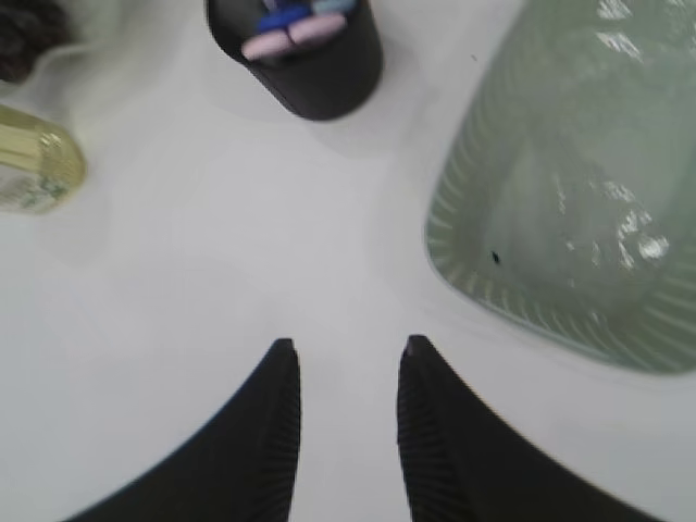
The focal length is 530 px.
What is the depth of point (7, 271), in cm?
40.0
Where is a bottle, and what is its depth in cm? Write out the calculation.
Pixel: (41, 163)
Edge pixels: (42, 121), (42, 212)
Size in the image = 212 − 121 = 91 px
Actual size ≈ 6.4 cm
Depth = focal length × actual size / size in the image = 530 × 6.4 / 91 = 37.3 cm
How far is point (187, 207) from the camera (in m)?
0.378
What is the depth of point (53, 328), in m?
0.389
